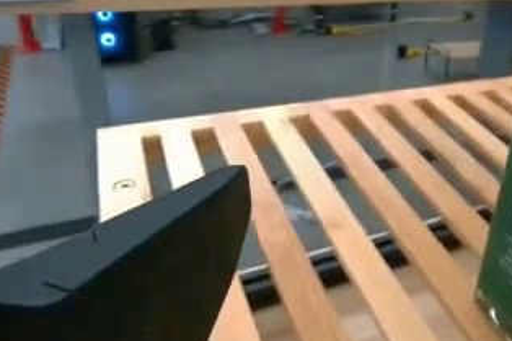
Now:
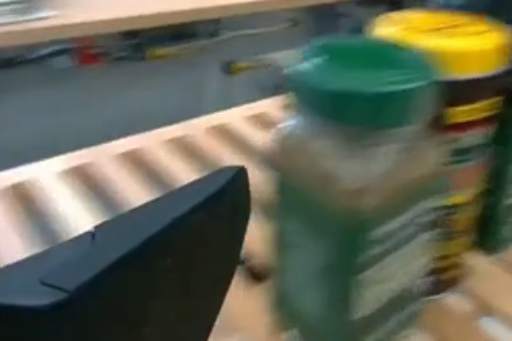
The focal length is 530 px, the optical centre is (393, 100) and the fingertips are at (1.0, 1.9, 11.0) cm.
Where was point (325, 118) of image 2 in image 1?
out of view
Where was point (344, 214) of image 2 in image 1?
out of view
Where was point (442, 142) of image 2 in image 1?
out of view
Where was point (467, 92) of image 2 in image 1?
out of view
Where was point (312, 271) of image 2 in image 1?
out of view
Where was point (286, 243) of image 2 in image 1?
[510, 222]
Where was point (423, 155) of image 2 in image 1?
out of view
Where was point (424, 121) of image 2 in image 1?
out of view
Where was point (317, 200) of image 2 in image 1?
out of view
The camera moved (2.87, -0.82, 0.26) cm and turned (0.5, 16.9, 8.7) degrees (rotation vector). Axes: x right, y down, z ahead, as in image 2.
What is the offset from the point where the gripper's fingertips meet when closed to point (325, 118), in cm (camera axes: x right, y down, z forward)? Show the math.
Match in image 1: out of view, so can't triangulate
Estimated depth ≈ 14.1 cm
Right of the camera = (x - centre x) · depth / focal length = (325 - 393) · 14.1 / 530 = -1.8 cm
Down from the camera = (y - centre y) · depth / focal length = (118 - 100) · 14.1 / 530 = 0.5 cm
Offset = (right, down, depth) - fingertips = (-1.8, 0.5, 14.1) - (1.0, 1.9, 11.0) = (-2.8, -1.4, 3.1) cm
Would the fingertips close on that exact spot? no
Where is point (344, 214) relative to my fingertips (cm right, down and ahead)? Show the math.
Match in image 1: out of view, so can't triangulate
Estimated depth ≈ 14.7 cm
Right of the camera = (x - centre x) · depth / focal length = (344 - 393) · 14.7 / 530 = -1.4 cm
Down from the camera = (y - centre y) · depth / focal length = (214 - 100) · 14.7 / 530 = 3.2 cm
Offset = (right, down, depth) - fingertips = (-1.4, 3.2, 14.7) - (1.0, 1.9, 11.0) = (-2.4, 1.3, 3.7) cm
Would the fingertips close on that exact spot? no
